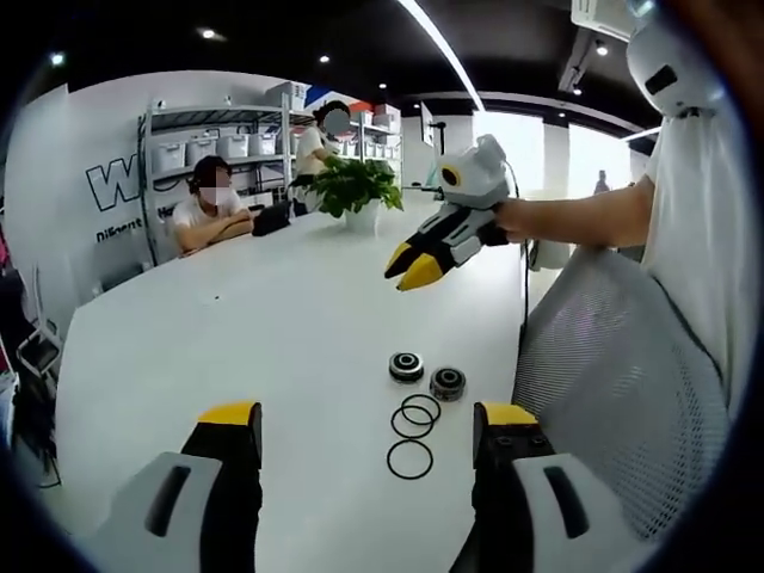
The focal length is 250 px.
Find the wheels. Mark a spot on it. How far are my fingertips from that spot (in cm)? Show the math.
Where the fingertips would meet: at (384, 408), depth ≈ 11.6 cm
Wheels: at (406, 367), depth ≈ 29.4 cm
Ahead = object depth - fingertip depth = 29.4 - 11.6 = 17.8 cm
Right of the fingertips ≈ 3.2 cm
Down from the fingertips ≈ 3.4 cm
Total distance = √(ahead² + right² + down²) = √(17.8² + 3.2² + 3.4²) = 18.4 cm
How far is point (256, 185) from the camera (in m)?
2.620
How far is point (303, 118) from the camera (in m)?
2.464
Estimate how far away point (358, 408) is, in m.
0.260
